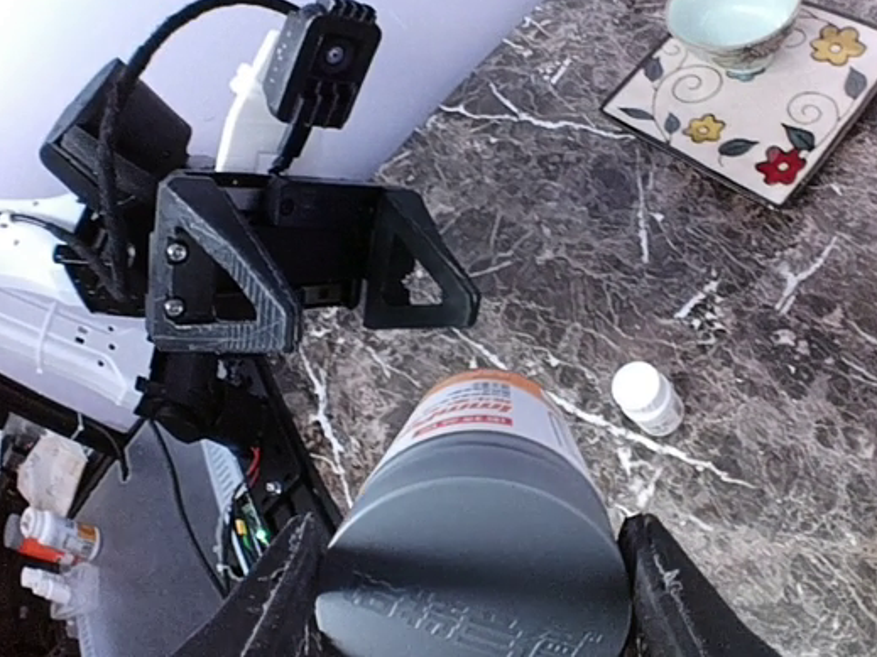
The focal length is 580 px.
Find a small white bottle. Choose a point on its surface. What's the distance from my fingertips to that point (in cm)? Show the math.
Where the fingertips would meet: at (473, 546), depth ≈ 9.4 cm
Small white bottle: at (642, 390), depth ≈ 31.2 cm
Forward = object depth − fingertip depth = 31.2 − 9.4 = 21.8 cm
Right of the fingertips ≈ 9.7 cm
Down from the fingertips ≈ 2.6 cm
Total distance = √(forward² + right² + down²) = √(21.8² + 9.7² + 2.6²) = 24.0 cm
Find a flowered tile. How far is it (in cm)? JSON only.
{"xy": [762, 132], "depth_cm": 41.2}
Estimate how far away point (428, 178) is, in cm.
62.4
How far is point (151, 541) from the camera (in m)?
0.56
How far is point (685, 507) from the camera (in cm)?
31.5
